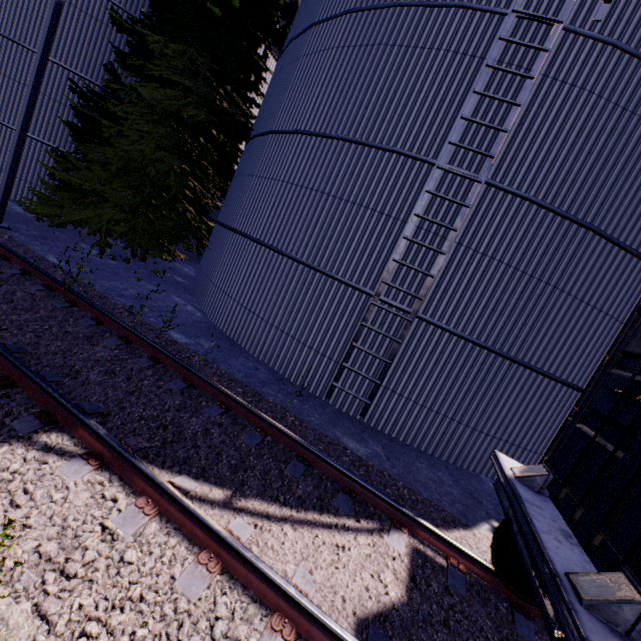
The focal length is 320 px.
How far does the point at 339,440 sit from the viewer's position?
6.21 metres

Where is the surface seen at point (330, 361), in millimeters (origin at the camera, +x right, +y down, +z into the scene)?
(229, 977, 7719)

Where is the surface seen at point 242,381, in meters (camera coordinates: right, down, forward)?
(-1.66, 1.29, 6.84)

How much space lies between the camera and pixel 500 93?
651 cm

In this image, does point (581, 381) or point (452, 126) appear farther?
point (581, 381)

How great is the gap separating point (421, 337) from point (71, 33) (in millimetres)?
17947

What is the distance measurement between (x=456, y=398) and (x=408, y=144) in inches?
227

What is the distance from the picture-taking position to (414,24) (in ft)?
23.4

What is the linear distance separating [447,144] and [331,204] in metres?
2.76

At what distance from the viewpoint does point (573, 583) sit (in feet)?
7.09

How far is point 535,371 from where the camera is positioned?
23.5 feet

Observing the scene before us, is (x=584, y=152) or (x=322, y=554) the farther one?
(x=584, y=152)

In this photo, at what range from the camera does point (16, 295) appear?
18.8 ft

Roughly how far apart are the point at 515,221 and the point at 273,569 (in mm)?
7253

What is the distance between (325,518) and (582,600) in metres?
2.53

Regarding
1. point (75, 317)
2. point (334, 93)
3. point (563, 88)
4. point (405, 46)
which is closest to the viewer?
point (75, 317)

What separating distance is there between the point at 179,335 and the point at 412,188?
20.8 feet

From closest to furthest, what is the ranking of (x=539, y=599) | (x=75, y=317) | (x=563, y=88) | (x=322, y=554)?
(x=539, y=599) < (x=322, y=554) < (x=75, y=317) < (x=563, y=88)

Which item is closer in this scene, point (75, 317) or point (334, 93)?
point (75, 317)

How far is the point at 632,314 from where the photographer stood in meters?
3.66

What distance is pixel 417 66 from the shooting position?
278 inches

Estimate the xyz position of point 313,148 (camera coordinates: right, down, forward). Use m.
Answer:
(-0.17, -4.42, 8.25)

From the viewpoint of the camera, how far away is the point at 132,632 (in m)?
2.20
